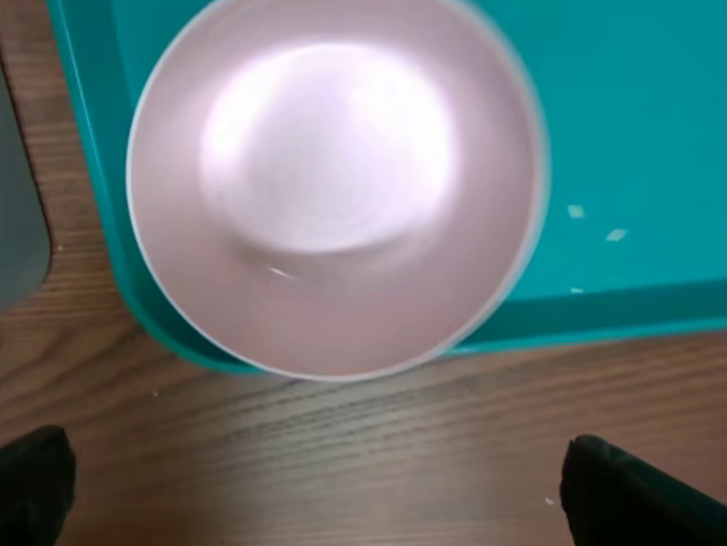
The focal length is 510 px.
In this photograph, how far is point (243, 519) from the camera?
0.246 m

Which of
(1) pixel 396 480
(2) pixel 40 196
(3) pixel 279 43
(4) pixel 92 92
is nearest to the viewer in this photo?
(3) pixel 279 43

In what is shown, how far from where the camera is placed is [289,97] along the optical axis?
0.157 meters

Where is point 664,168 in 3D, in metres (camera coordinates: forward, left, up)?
(0.203, -0.113, 0.040)

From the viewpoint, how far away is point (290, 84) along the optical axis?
0.509 feet

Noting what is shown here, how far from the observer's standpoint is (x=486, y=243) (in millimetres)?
165

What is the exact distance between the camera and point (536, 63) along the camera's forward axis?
0.187 metres

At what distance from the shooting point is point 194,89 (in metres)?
0.142

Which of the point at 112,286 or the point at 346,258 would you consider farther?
the point at 112,286

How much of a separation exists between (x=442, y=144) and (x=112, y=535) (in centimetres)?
24.1

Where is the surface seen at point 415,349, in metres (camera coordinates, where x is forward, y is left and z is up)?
(0.162, -0.016, -0.024)

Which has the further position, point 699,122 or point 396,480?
point 396,480

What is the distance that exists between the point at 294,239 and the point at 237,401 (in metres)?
0.091

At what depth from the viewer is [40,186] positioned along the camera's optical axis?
18.9 cm

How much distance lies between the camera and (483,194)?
164 mm

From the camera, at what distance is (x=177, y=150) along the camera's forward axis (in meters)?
0.148

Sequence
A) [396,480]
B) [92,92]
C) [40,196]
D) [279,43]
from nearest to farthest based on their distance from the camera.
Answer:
[279,43] → [92,92] → [40,196] → [396,480]

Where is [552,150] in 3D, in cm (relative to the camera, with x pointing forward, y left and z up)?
(19.7, -7.0, 4.6)

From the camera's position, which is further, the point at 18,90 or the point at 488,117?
the point at 18,90

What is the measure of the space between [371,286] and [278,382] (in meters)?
0.076

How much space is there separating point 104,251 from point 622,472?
7.46 inches

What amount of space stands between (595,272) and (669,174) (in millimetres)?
45

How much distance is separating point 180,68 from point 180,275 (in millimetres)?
59
